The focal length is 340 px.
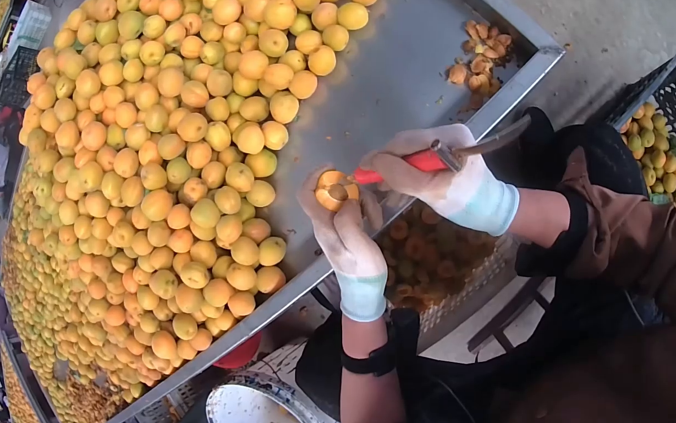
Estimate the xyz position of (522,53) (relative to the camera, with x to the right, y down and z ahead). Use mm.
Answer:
(250, -207, 368)

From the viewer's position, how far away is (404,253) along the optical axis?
73.5cm

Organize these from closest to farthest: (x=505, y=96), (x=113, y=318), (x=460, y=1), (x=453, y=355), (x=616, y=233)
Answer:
1. (x=616, y=233)
2. (x=505, y=96)
3. (x=460, y=1)
4. (x=113, y=318)
5. (x=453, y=355)

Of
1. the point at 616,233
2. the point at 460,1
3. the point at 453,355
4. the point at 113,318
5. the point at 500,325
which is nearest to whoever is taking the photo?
the point at 616,233

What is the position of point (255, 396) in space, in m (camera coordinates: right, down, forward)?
(-0.229, 0.520, 0.824)

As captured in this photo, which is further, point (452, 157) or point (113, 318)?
point (113, 318)

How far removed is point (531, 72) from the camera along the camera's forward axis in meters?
0.330

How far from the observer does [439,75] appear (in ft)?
1.358

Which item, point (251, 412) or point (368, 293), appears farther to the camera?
point (251, 412)

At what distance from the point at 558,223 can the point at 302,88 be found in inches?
14.83

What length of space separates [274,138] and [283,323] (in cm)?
64.1

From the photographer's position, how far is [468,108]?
405mm

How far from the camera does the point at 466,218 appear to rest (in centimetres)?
27.4

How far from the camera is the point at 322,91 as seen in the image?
1.607 feet

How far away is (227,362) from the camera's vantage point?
3.058 ft

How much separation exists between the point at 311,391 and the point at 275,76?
1.447 ft

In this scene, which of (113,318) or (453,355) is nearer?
(113,318)

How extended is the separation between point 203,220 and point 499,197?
1.237 ft

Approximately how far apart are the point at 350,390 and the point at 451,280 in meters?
0.404

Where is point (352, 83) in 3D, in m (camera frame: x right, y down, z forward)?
(0.021, -0.187, 0.470)

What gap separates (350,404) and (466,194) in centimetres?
27.4

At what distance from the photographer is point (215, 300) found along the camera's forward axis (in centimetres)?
46.7

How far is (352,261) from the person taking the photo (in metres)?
0.314
